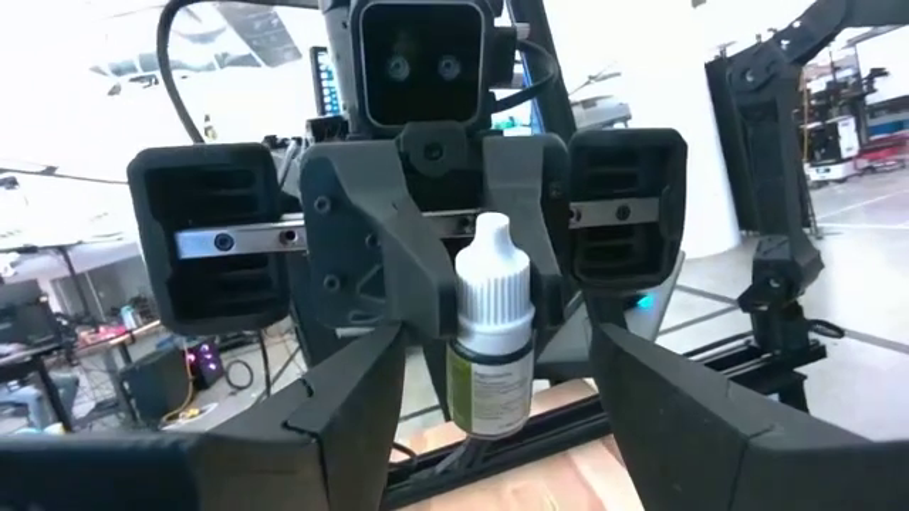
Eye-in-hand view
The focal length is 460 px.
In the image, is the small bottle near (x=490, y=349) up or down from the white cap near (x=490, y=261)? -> Down.
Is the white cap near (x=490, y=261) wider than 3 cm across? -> No.
